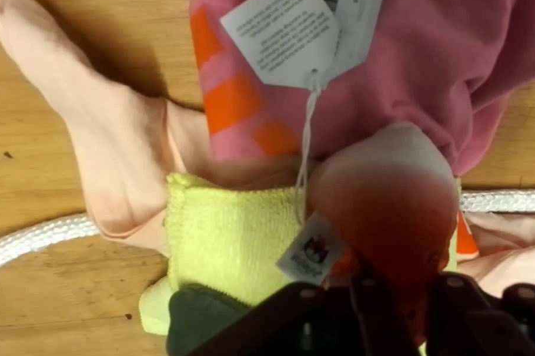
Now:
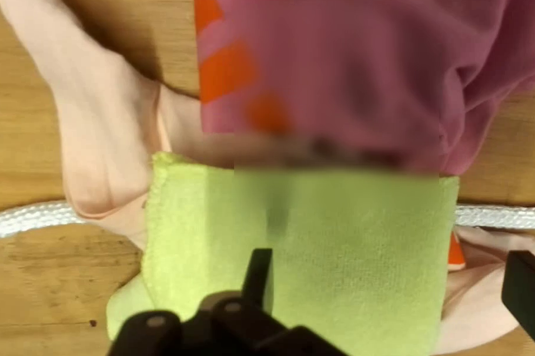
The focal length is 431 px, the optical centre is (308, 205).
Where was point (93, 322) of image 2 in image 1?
[128, 316]
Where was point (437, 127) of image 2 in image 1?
[445, 136]
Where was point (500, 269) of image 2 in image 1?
[513, 256]
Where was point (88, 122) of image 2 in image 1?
[102, 147]
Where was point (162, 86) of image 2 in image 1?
[168, 103]
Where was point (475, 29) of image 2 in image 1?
[481, 42]
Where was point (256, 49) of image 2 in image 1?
[259, 81]
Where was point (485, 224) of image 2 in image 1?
[498, 210]
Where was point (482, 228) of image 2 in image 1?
[495, 213]
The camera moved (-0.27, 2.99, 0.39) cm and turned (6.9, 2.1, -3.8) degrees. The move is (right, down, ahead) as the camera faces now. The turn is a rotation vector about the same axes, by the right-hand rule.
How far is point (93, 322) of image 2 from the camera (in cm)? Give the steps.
Match in image 1: (128, 316)
Lens distortion: small
With the camera's turn undone = (128, 316) rotated by (-6.9, -2.1, 3.8) degrees = (93, 362)
Parallax in y = 362 - 322 = 40 px
Pixels from centre = 362 - 205 = 157 px
Depth = (focal length * move down - pixels from centre * move ahead) / parallax = (431 * 2.99 - 157 * 0.39) / 40 = (1288.69 - 61.23) / 40 = 1227.46 / 40 = 30.7 cm
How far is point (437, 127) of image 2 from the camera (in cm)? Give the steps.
Match in image 1: (445, 136)
Lens distortion: small
With the camera's turn undone = (445, 136) rotated by (-6.9, -2.1, 3.8) degrees = (429, 197)
Parallax in y = 197 - 127 = 70 px
Pixels from centre = 197 - 205 = -8 px
Depth = (focal length * move down - pixels from centre * move ahead) / parallax = (431 * 2.99 - (-8) * 0.39) / 70 = (1288.69 - (-3.12)) / 70 = 1291.81 / 70 = 18.5 cm
